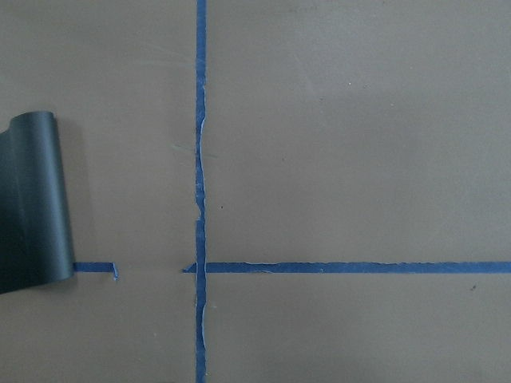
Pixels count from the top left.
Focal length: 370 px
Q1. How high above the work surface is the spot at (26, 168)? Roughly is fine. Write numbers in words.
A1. Two centimetres

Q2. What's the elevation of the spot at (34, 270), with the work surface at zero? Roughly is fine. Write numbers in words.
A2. Two centimetres

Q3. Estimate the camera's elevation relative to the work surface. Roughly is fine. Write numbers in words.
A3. Thirty-five centimetres

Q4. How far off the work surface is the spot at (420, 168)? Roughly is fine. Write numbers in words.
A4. Zero centimetres

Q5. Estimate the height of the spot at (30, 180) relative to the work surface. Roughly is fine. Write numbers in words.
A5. Two centimetres

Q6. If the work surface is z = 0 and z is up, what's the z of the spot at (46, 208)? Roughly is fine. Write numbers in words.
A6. Two centimetres

